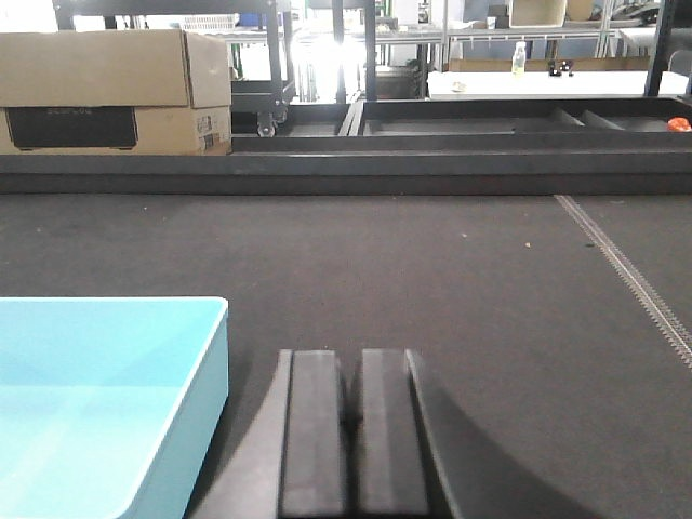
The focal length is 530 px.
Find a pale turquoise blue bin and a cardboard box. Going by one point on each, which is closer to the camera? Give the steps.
Pale turquoise blue bin: at (114, 383), depth ≈ 53.3 cm
Cardboard box: at (121, 92), depth ≈ 96.4 cm
Compare the depths: 53.3 < 96.4
Closer to the camera: pale turquoise blue bin
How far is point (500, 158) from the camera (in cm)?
92.6
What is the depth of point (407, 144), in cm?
120.8
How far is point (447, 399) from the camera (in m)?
0.096
